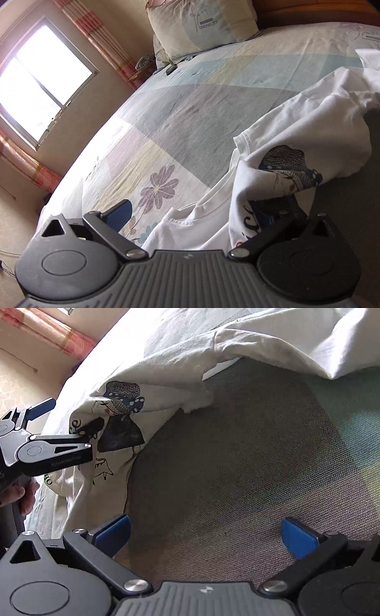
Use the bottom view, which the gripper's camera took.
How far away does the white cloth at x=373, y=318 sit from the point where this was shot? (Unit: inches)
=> 4.1 inches
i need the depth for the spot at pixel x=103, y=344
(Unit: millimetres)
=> 1111 millimetres
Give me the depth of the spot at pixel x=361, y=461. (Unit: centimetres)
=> 12.2 centimetres
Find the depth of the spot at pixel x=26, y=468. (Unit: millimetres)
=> 169 millimetres
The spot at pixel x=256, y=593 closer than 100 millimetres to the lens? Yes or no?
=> yes
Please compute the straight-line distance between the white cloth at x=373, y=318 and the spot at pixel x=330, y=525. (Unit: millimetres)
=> 150 millimetres
